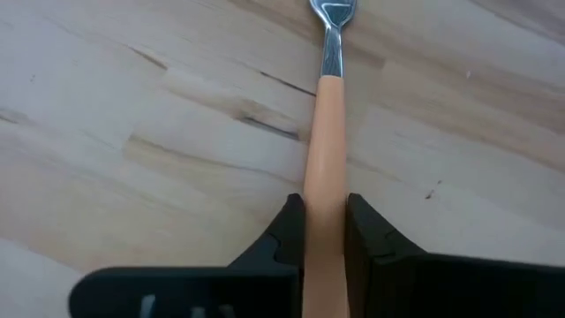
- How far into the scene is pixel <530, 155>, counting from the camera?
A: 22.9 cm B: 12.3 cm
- B: 12.3 cm
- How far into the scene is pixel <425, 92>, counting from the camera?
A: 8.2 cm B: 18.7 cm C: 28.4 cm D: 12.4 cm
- D: 12.4 cm
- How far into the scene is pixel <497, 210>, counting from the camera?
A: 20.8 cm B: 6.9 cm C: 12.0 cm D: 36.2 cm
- C: 12.0 cm
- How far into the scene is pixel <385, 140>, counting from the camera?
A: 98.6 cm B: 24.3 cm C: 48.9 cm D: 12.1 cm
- D: 12.1 cm
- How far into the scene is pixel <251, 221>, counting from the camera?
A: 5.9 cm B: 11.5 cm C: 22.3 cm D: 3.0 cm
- B: 11.5 cm
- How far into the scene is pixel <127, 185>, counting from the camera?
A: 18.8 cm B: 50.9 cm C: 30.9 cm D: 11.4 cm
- D: 11.4 cm
